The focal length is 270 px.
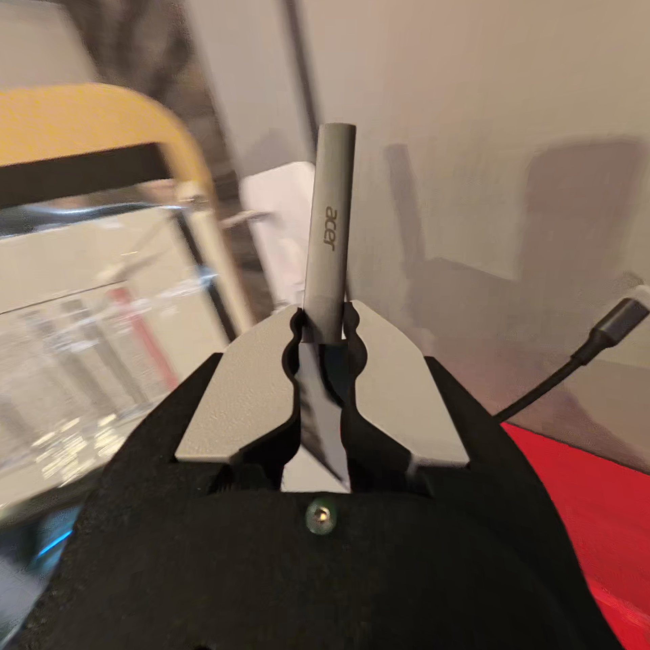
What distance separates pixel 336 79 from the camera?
0.738 ft

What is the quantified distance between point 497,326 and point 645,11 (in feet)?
0.565

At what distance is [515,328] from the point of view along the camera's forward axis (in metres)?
0.214

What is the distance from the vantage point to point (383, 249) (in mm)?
270

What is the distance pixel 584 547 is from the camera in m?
0.156

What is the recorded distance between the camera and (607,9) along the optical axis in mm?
122

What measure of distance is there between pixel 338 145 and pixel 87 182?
0.584 ft

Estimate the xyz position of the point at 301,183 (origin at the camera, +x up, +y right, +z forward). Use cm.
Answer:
(15.8, -2.6, 30.5)

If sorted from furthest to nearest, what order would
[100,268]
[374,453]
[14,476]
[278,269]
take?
[278,269]
[14,476]
[100,268]
[374,453]

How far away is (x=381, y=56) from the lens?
194 millimetres

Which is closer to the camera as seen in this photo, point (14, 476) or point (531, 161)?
point (531, 161)

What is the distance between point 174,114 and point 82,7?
134.6 cm

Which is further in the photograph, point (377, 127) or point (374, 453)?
point (377, 127)

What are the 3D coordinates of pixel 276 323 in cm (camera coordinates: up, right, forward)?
(0.0, -1.9, 11.0)

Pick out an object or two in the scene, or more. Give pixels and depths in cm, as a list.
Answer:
- slim grey hub [330, 225]: 13.2 cm
- white tray [278, 225]: 37.0 cm
- dark usb-c plug [619, 320]: 14.8 cm

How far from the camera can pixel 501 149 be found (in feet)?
0.559

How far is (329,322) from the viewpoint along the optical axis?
135 mm

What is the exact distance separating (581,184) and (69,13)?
4.204 meters
